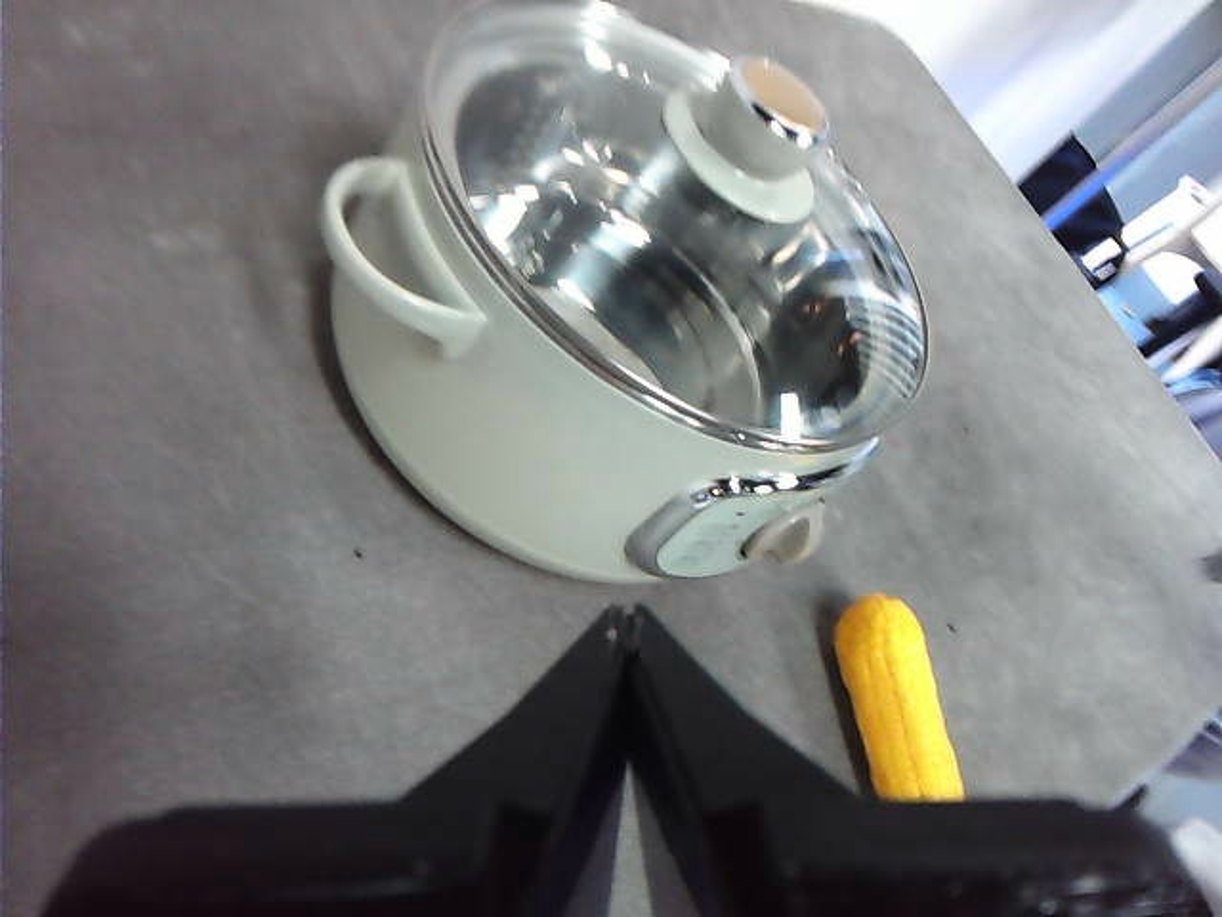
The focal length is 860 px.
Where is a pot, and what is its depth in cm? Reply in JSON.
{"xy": [631, 316], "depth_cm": 48.0}
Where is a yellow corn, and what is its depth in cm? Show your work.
Pixel: (881, 639)
Edge pixels: (855, 712), (936, 691)
Span in pixels = √((936 − 855)² + (712 − 691)²) = 84 px
Physical span ≈ 4.0 cm
Depth = focal length × physical span / span in pixels = 860 × 4.0 / 84 = 41.0 cm
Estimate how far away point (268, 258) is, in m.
0.412
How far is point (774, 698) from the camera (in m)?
0.423
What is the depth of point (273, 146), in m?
0.451
